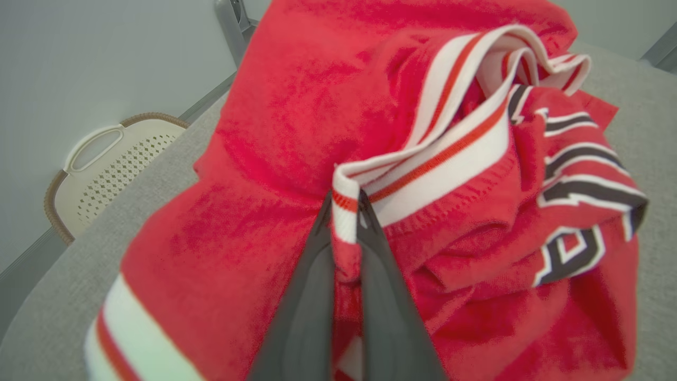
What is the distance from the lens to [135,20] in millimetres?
464

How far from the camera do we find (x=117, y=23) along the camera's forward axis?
44.4 centimetres

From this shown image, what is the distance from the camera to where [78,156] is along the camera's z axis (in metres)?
0.465

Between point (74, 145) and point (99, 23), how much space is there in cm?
22.9

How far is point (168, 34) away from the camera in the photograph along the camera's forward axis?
0.525m

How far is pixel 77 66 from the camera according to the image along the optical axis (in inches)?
16.82

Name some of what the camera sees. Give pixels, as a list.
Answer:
- crumpled red knit jersey [296,106]

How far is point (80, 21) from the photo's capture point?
1.321 ft

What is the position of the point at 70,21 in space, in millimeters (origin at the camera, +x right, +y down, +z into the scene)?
(-444, -263, 394)

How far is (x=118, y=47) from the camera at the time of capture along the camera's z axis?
1.517 ft

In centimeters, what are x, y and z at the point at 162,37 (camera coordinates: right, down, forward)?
(-36.5, -29.9, 52.0)

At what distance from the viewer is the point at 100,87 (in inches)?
18.43
